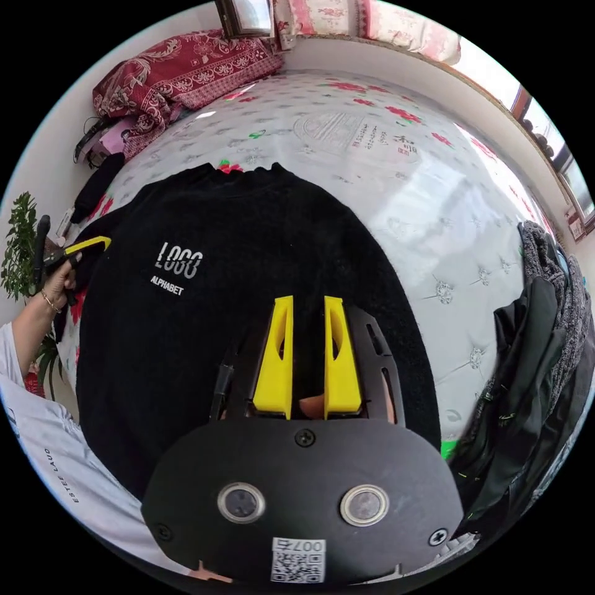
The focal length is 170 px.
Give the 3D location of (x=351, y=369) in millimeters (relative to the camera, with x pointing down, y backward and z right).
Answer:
(28, -71, 23)

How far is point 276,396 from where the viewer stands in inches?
2.49

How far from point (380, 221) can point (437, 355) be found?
0.169m

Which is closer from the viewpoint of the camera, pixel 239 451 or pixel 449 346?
pixel 239 451

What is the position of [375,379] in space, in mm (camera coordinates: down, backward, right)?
(32, -66, 33)

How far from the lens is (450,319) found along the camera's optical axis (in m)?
0.155

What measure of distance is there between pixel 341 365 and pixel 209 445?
61 mm

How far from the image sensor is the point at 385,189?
204 mm

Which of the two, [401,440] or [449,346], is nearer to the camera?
[401,440]

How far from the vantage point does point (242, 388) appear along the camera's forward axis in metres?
0.065

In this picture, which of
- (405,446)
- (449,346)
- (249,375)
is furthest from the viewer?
(449,346)

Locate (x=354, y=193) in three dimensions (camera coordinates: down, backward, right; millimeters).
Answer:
(-151, -200, 74)

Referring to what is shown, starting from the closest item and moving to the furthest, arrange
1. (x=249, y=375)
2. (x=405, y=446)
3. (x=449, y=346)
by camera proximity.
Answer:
(x=405, y=446)
(x=249, y=375)
(x=449, y=346)

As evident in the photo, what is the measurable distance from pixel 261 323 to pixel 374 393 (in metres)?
0.067

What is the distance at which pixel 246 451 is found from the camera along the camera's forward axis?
0.040 metres

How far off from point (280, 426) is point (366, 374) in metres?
0.042

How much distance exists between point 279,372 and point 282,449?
1.35 inches

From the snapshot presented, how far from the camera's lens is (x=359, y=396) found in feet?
0.201

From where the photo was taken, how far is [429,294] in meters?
0.163

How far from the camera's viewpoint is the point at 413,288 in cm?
16.4

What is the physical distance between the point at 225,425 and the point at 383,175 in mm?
343

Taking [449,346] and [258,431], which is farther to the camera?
[449,346]

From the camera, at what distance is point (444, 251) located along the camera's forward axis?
17.8cm
